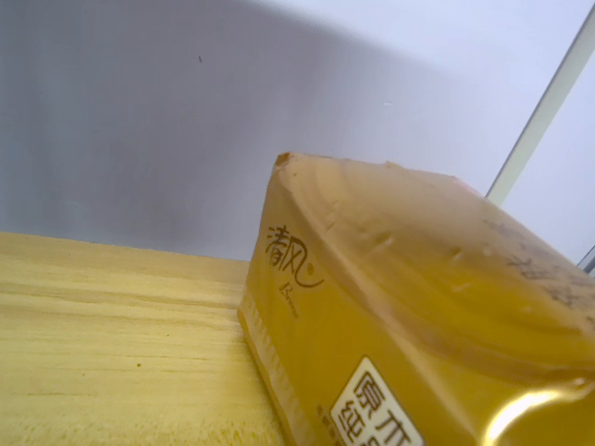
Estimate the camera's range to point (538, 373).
8.2 centimetres
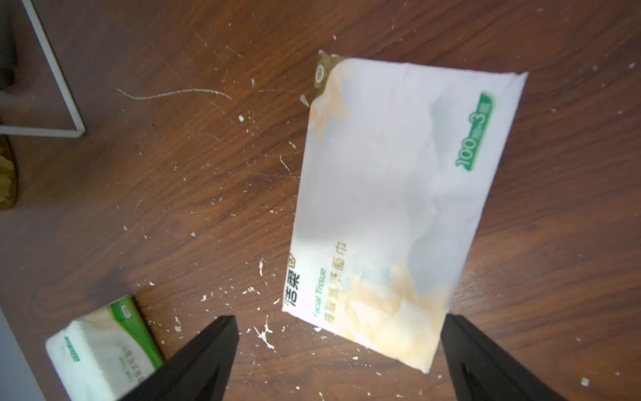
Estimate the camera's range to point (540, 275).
13.6 centimetres
